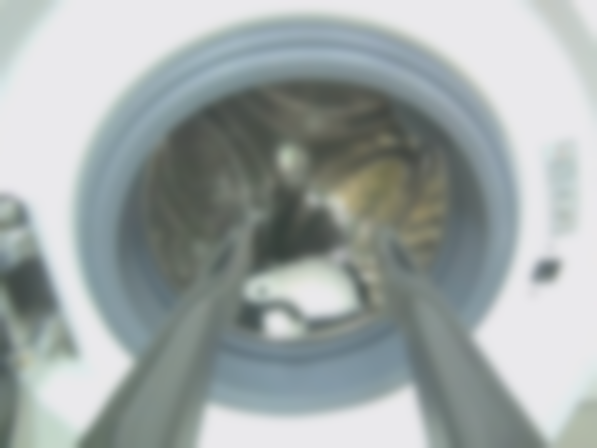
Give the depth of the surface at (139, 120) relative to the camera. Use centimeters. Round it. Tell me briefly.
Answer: It's 19 centimeters away.
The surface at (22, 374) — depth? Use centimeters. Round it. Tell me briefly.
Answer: Somewhere near 26 centimeters.
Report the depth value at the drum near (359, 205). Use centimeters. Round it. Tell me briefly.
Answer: About 65 centimeters from the camera.
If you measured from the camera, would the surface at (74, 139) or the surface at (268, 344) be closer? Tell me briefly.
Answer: The surface at (74, 139), by the look of it.
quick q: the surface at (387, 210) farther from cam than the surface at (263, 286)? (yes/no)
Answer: Yes.
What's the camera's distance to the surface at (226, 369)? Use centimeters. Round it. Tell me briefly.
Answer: Looks like 32 centimeters.
